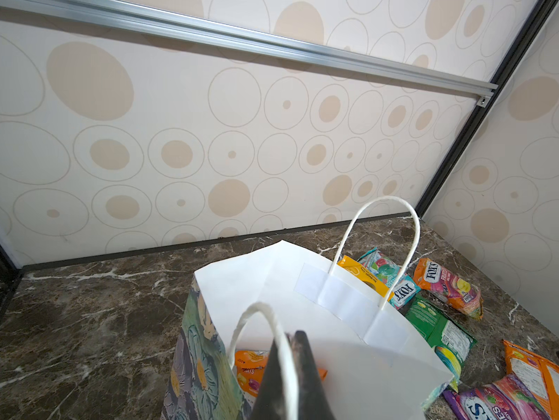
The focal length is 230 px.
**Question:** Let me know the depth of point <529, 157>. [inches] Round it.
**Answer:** roughly 25 in

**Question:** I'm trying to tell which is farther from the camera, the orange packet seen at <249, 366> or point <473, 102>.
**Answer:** point <473, 102>

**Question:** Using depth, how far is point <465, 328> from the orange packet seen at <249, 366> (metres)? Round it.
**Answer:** roughly 0.52 m

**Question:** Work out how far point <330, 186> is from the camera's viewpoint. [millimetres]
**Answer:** roughly 703 mm

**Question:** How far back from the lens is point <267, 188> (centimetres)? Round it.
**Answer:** roughly 62 cm

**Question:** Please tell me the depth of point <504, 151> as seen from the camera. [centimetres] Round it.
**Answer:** roughly 68 cm

